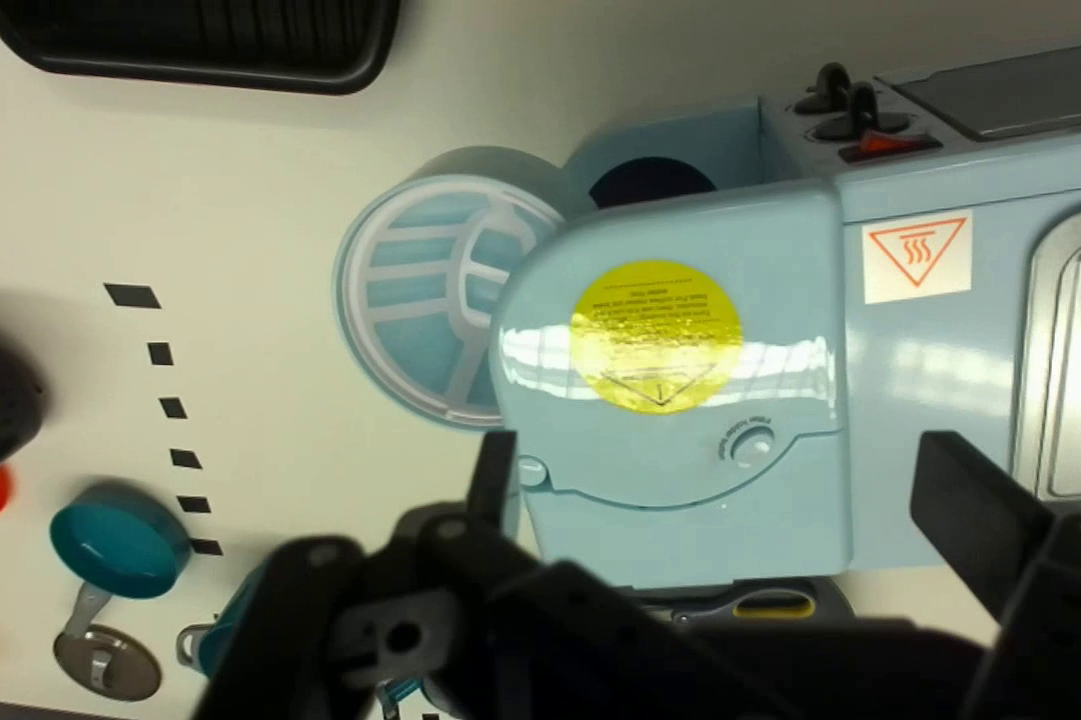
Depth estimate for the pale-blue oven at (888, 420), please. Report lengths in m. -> 0.290 metres
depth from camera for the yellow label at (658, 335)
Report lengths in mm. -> 277 millimetres
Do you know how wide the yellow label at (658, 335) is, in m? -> 0.065 metres
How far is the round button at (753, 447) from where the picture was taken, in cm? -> 29.2 centimetres
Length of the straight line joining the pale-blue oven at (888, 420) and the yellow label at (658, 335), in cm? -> 9.9 centimetres
